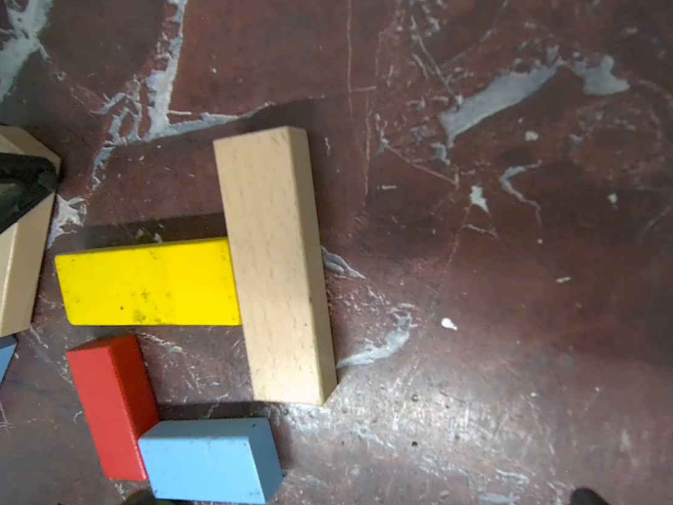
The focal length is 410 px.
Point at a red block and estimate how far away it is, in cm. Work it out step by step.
Position in the image: (109, 376)
Edge pixels: (87, 420), (154, 400)
Size in the image = √((154 - 87)² + (420 - 400)²) = 70 px
Actual size ≈ 3.2 cm
Distance = focal length · actual size / size in the image = 410 · 3.2 / 70 = 18.7 cm
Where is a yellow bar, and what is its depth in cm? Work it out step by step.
Position in the image: (171, 282)
Edge pixels: (144, 246), (150, 324)
Size in the image = √((150 - 144)² + (324 - 246)²) = 78 px
Actual size ≈ 3.0 cm
Distance = focal length · actual size / size in the image = 410 · 3.0 / 78 = 15.8 cm
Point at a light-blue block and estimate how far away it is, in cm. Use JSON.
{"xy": [212, 460], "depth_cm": 17.1}
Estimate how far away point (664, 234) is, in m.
0.115
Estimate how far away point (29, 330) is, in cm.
21.8
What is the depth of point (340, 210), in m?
0.147
